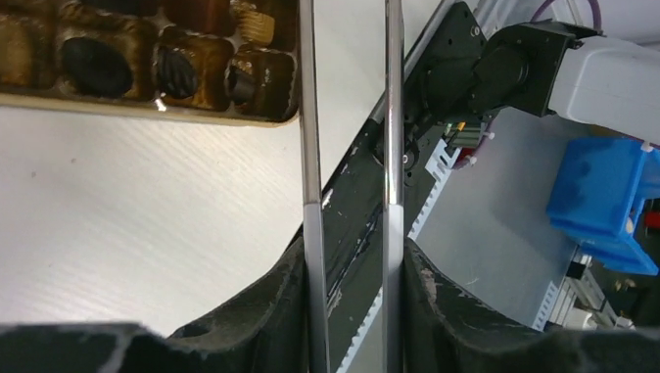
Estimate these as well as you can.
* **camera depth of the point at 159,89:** 237 mm.
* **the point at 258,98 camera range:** 290 mm.
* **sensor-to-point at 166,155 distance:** 291 mm.
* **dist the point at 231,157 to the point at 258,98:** 53 mm.
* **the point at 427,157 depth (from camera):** 440 mm.
